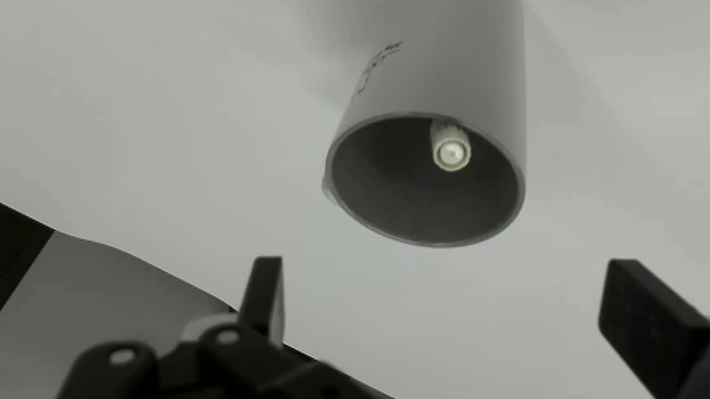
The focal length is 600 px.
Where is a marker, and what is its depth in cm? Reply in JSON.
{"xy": [451, 150], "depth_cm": 21.4}
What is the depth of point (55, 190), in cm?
57.7
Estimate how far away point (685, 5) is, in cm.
29.4
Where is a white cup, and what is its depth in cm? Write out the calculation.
Pixel: (461, 59)
Edges: (365, 70), (525, 137)
Apparent size = √((525 − 365)² + (137 − 70)²) = 173 px
Real size ≈ 7.4 cm
Distance = focal length × real size ÷ apparent size = 600 × 7.4 ÷ 173 = 25.7 cm
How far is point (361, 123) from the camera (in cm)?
23.5
